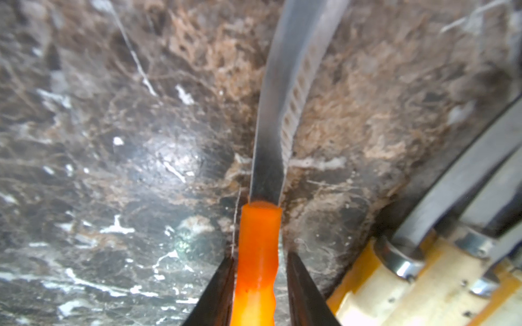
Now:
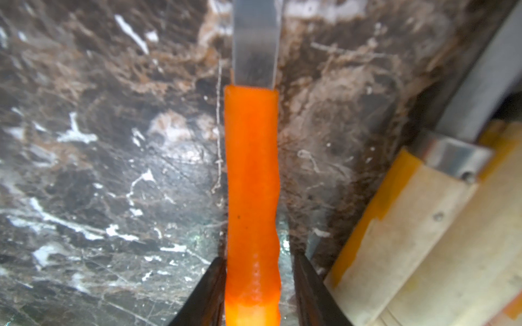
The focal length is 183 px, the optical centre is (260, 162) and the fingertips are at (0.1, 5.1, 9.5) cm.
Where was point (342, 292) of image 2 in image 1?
out of view
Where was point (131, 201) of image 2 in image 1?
[156, 270]
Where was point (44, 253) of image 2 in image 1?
[69, 306]
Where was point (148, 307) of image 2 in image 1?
out of view
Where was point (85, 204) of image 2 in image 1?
[115, 272]
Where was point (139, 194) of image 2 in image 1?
[164, 266]
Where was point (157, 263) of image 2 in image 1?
[172, 311]
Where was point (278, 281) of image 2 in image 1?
out of view
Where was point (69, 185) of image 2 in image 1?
[103, 260]
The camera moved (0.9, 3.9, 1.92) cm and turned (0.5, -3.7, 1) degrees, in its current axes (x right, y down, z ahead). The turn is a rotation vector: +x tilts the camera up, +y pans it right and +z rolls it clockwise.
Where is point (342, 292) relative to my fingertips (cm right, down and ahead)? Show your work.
In image 1: out of view, so can't triangulate
Estimated depth ≈ 7.6 cm
Right of the camera ≈ 3.5 cm
Down from the camera ≈ 5.1 cm
From the fingertips = (right, down, depth) − fingertips = (3.5, 5.1, 7.6) − (0.1, 5.1, 9.5) = (3.4, 0.0, -1.9) cm
Would the fingertips close on that exact spot? maybe
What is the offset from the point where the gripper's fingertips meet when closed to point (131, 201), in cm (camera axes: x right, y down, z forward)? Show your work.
In image 1: (156, 270)
Lens distortion: small, but non-square pixels can throw off triangulation
Estimated depth ≈ 8.0 cm
Right of the camera = (x − centre x) × depth ÷ focal length = (131 − 260) × 8.0 ÷ 183 = -5.6 cm
Down from the camera = (y − centre y) × depth ÷ focal length = (201 − 162) × 8.0 ÷ 183 = 1.7 cm
From the fingertips = (right, down, depth) − fingertips = (-5.6, 1.7, 8.0) − (0.1, 5.1, 9.5) = (-5.7, -3.4, -1.5) cm
Would the fingertips close on that exact spot? no
